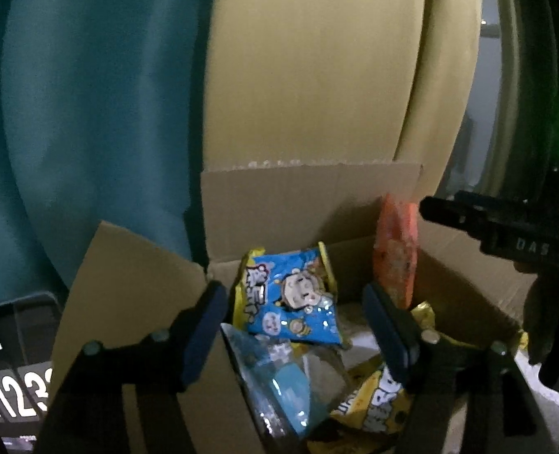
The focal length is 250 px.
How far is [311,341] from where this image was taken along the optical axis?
22.8 centimetres

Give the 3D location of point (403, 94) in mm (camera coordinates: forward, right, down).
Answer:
(204, 122, -132)

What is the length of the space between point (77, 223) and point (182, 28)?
0.603 ft

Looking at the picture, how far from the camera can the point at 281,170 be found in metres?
0.21

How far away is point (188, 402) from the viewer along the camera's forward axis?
106 mm

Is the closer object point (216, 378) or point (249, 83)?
point (216, 378)

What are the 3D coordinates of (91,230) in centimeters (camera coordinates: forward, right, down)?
(16.1, -15.1, 0.4)

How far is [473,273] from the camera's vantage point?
234 mm

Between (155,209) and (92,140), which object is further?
(155,209)

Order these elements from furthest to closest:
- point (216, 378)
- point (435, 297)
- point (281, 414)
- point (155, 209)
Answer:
point (435, 297) > point (155, 209) > point (281, 414) > point (216, 378)

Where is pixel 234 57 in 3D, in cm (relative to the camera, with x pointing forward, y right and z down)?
(15.2, -3.5, -12.3)

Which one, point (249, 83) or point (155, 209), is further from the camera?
point (155, 209)

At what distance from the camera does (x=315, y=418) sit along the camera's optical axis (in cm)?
16.4

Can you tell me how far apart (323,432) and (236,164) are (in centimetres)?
24.7

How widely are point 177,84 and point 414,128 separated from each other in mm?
247

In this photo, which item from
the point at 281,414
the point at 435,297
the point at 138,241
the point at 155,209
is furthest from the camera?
the point at 435,297

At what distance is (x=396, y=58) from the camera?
177 mm

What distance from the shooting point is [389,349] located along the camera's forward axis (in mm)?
81

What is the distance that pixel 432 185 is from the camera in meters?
0.30

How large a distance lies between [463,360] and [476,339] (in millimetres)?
247

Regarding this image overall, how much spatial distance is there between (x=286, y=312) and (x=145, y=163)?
0.20 m

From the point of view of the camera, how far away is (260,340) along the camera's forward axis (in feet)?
0.76

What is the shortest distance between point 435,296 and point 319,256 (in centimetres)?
17.3
